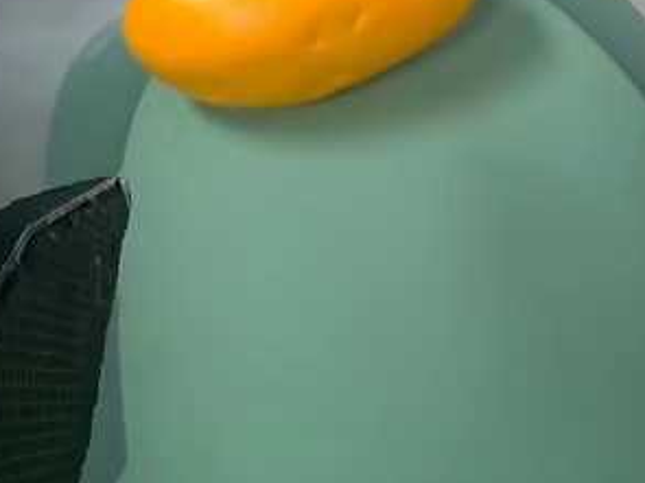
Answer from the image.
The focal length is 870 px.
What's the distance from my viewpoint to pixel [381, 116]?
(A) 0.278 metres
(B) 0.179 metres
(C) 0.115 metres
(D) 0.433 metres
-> A
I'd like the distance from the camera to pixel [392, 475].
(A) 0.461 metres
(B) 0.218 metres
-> B
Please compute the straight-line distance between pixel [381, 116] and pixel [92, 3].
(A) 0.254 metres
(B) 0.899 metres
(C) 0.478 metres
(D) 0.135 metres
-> D
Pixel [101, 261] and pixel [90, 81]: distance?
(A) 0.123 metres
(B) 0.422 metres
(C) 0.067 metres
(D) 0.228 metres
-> D
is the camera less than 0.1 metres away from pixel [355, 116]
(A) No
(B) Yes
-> A
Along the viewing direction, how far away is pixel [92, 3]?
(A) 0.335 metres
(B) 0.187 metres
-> A
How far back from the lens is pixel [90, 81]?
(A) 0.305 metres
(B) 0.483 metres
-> A
